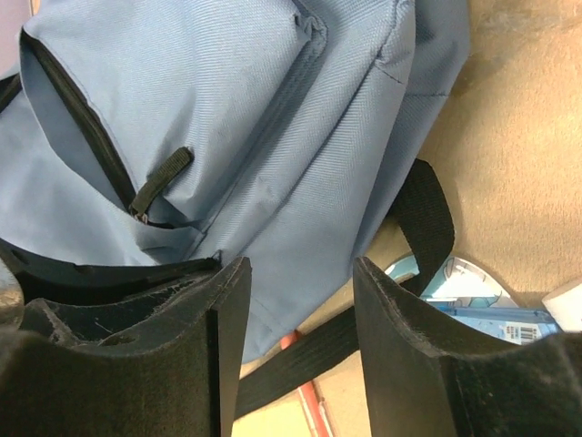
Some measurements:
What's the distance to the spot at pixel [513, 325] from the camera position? About 162 mm from the camera.
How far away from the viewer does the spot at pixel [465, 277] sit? That's 187 mm.
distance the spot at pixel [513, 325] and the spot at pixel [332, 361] My estimate is 104 mm.
